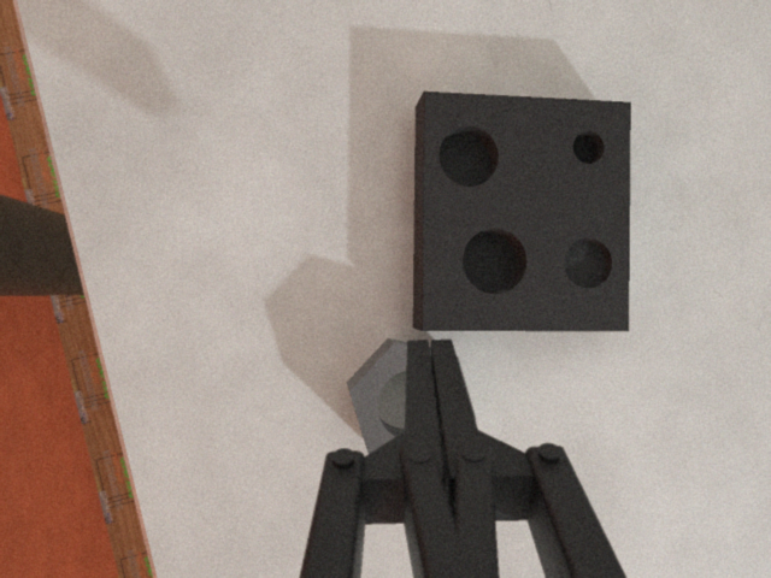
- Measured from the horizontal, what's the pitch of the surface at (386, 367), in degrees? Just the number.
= 0
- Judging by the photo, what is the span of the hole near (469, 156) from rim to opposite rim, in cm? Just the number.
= 2.1
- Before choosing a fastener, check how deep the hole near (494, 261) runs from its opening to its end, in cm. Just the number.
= 1.1
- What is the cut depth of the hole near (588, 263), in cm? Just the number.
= 0.5
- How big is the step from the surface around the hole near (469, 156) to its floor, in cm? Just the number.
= 1.0
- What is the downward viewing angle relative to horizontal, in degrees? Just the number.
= 83
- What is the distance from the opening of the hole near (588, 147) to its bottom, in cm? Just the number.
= 1.0
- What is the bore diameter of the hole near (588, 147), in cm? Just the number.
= 1.2
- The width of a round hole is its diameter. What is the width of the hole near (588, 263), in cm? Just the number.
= 1.8
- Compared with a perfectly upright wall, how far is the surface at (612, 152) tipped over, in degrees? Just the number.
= 90
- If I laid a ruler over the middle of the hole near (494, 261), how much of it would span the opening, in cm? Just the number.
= 2.3
